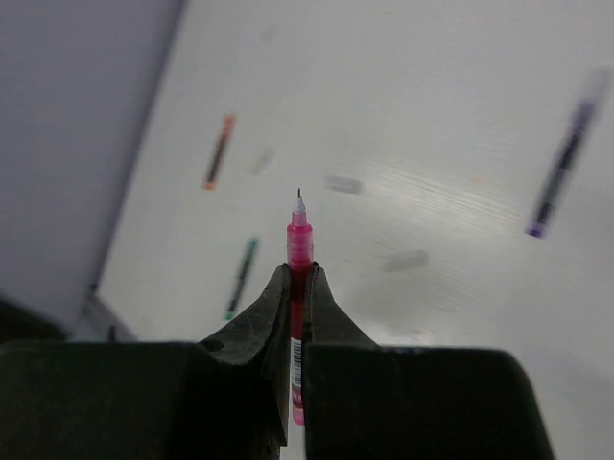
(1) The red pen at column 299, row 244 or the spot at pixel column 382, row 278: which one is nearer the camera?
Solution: The red pen at column 299, row 244, it seems.
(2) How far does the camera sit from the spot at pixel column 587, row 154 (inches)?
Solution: It's about 11.7 in away.
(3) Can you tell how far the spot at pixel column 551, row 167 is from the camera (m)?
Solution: 0.310 m or so.
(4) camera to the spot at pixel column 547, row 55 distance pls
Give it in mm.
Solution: Its depth is about 322 mm.
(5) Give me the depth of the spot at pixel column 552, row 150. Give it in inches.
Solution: It's roughly 12.3 in from the lens.
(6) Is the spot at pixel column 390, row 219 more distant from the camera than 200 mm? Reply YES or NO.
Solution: YES
